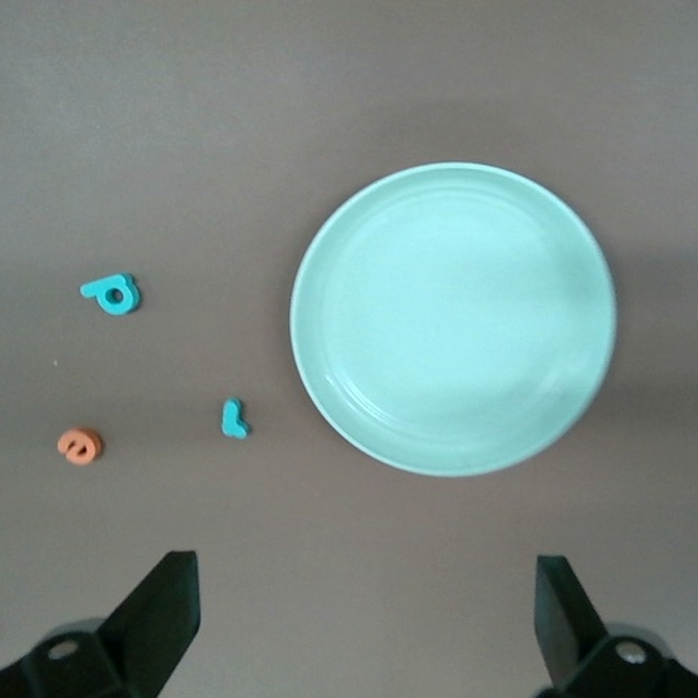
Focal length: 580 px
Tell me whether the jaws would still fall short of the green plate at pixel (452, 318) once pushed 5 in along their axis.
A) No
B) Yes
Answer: B
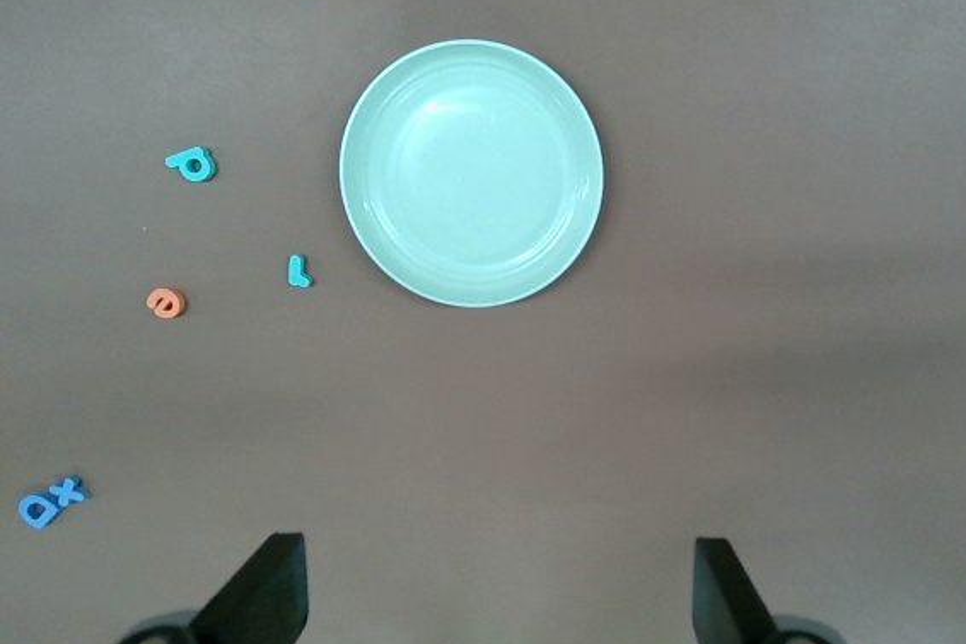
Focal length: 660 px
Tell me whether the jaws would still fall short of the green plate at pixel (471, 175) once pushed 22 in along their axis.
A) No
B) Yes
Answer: A
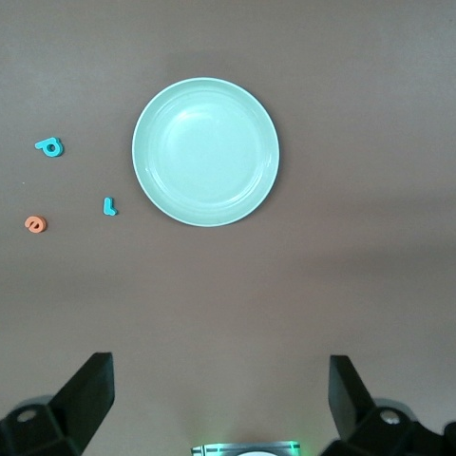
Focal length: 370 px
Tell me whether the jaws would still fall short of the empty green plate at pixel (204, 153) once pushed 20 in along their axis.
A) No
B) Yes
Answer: A
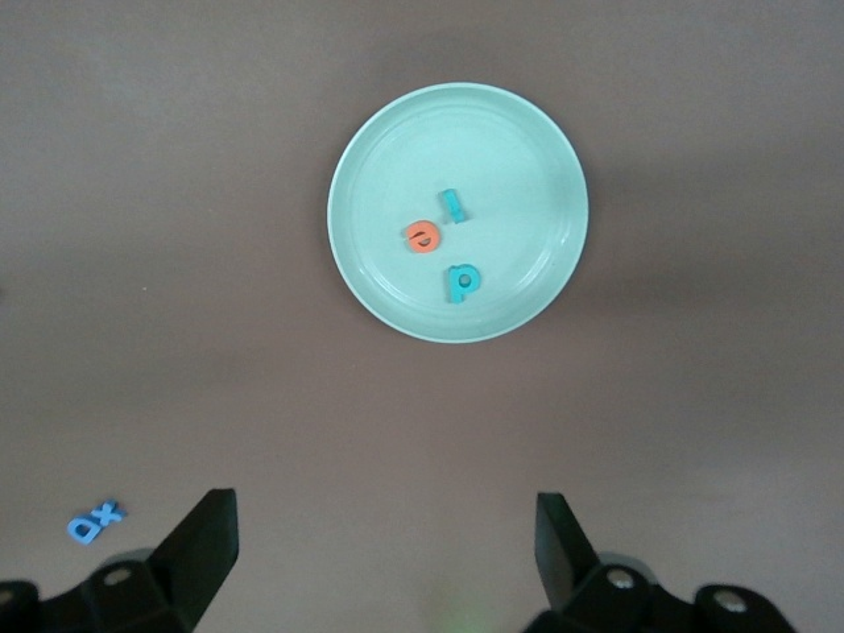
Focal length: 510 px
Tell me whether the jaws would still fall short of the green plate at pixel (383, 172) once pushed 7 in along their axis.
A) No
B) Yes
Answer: B
